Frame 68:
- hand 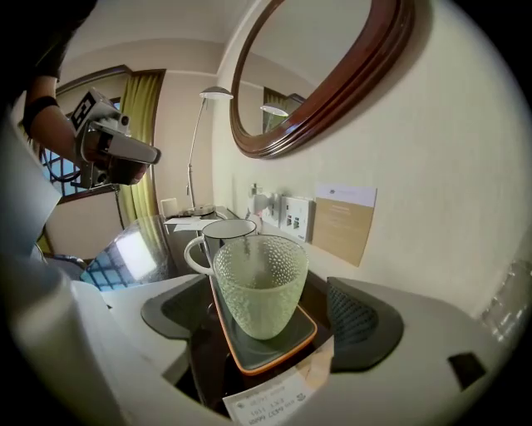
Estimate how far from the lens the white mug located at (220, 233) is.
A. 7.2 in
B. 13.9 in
A. 7.2 in
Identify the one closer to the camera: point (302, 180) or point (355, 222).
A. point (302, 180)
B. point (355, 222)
B. point (355, 222)
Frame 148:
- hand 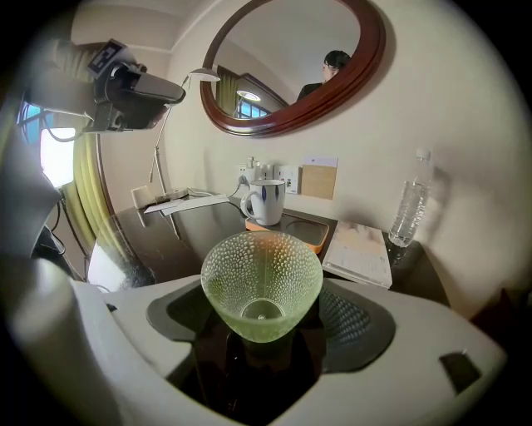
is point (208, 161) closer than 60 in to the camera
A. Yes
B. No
A. Yes
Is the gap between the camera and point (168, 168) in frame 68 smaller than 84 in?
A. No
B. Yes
B. Yes
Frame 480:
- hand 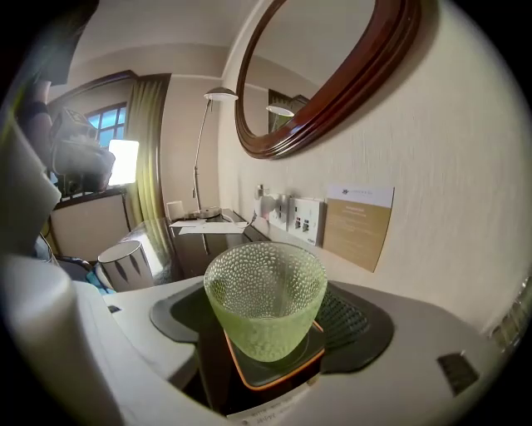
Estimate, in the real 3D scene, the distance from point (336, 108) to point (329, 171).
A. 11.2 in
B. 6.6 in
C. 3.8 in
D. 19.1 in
C. 3.8 in
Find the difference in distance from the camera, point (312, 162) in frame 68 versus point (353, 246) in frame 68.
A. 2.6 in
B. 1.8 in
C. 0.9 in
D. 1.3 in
B. 1.8 in
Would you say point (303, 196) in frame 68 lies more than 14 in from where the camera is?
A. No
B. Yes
A. No
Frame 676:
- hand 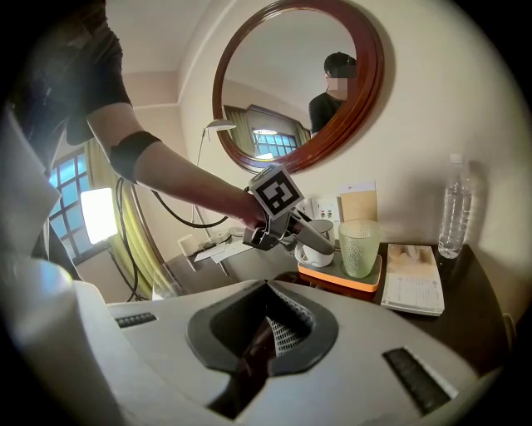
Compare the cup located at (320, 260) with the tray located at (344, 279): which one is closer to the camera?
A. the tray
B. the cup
A. the tray
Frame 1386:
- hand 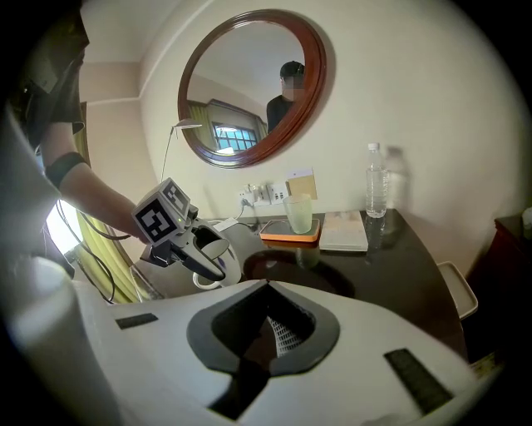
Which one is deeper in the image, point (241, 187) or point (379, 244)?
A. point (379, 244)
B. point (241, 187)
B. point (241, 187)
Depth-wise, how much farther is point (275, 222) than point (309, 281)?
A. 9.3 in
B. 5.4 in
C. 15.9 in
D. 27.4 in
A. 9.3 in
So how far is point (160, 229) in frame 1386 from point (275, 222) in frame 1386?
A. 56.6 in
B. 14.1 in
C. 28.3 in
B. 14.1 in
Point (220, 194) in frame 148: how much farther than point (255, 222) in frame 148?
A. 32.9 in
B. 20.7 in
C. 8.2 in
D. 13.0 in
D. 13.0 in
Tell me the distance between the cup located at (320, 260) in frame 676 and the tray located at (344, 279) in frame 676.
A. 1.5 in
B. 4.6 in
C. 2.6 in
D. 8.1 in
C. 2.6 in
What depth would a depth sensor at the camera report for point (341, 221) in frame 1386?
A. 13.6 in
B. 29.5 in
A. 13.6 in
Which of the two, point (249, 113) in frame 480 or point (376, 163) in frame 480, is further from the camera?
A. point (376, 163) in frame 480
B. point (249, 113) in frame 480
B. point (249, 113) in frame 480
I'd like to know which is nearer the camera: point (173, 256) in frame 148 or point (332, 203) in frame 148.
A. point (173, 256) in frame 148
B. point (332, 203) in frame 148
A. point (173, 256) in frame 148
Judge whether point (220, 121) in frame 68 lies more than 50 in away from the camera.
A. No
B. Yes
A. No
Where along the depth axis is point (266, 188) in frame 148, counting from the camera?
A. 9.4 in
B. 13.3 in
A. 9.4 in
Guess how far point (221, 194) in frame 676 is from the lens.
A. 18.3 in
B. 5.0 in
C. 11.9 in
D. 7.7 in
D. 7.7 in
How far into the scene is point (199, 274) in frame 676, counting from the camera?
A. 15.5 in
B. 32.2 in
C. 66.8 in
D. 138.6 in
A. 15.5 in
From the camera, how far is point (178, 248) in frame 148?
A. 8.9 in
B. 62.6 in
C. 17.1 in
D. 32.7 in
A. 8.9 in
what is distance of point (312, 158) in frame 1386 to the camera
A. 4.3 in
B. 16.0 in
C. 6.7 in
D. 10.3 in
B. 16.0 in
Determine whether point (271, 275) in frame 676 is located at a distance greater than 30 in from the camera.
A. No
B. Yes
A. No
